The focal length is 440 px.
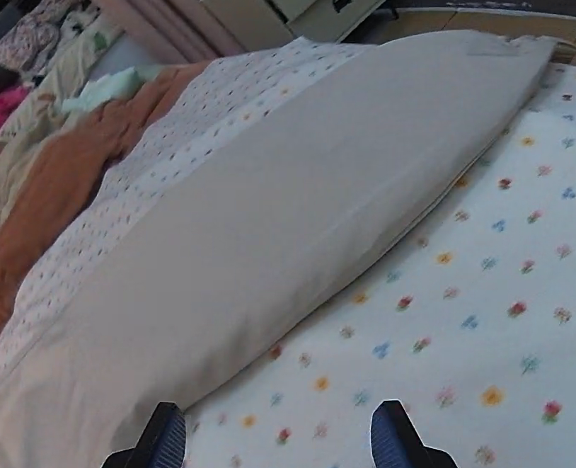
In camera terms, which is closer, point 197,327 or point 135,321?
point 197,327

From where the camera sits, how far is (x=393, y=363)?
181 millimetres

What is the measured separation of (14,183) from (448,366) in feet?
3.211

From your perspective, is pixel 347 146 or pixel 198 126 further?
pixel 198 126

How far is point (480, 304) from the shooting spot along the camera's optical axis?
175 millimetres

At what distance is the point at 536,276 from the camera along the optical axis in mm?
167

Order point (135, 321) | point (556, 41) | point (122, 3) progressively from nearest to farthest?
point (556, 41), point (135, 321), point (122, 3)

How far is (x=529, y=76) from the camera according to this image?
22.9 cm

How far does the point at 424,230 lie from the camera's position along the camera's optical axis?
21.8cm

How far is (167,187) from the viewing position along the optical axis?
0.444m

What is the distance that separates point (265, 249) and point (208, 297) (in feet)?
0.171

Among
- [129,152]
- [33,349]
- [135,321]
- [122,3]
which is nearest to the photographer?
[135,321]

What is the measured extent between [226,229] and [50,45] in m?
1.480

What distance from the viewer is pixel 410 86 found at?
11.72 inches

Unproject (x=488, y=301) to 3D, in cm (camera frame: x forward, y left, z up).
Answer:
(17.3, -8.7, -2.7)

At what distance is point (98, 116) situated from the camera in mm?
761

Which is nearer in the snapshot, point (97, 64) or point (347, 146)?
point (347, 146)

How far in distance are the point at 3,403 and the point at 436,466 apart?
22.97 inches

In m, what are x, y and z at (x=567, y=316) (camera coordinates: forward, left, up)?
(0.149, -0.113, -0.029)

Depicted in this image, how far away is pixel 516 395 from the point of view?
0.143 metres

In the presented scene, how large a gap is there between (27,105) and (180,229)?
1.316 m

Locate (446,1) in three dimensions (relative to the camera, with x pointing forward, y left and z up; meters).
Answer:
(1.192, -0.501, 0.760)

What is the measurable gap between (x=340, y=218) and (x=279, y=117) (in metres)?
0.168
